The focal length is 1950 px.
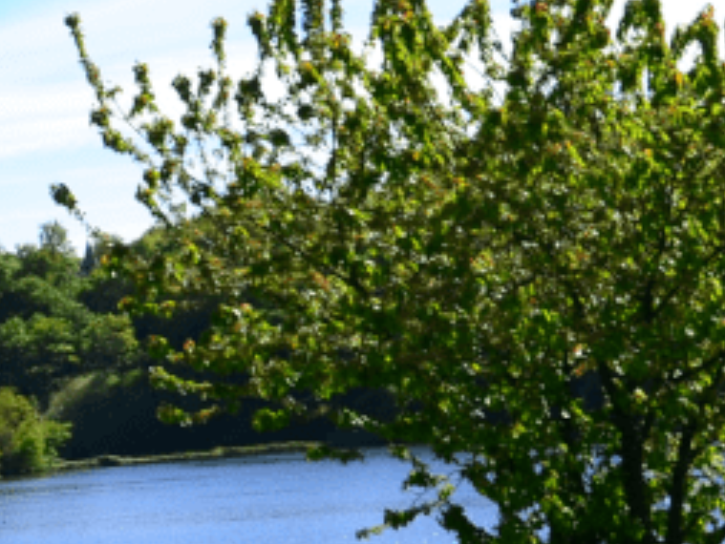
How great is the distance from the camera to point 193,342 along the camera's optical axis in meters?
16.0

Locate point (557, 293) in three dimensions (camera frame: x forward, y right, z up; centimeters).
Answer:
(1548, 142, -17)

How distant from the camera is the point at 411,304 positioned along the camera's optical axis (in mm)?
15188

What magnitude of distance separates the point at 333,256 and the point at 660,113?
264cm

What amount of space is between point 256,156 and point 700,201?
3430 mm

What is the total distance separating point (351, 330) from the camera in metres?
15.6

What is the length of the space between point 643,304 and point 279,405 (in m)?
2.98

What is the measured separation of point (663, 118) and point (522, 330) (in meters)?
1.90

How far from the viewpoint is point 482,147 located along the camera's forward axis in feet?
50.6

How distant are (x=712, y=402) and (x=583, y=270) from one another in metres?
1.64

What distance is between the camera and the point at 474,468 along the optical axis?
16080 millimetres

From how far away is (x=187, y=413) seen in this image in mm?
16552

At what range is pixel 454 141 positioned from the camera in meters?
15.9

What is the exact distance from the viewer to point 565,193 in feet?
50.2

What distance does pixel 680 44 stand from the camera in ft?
52.9

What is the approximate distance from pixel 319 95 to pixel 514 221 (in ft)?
6.48

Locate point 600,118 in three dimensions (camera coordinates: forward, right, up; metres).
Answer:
(15.57, 1.73, 1.15)

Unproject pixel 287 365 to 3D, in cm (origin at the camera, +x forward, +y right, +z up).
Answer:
(1579, -61, -74)
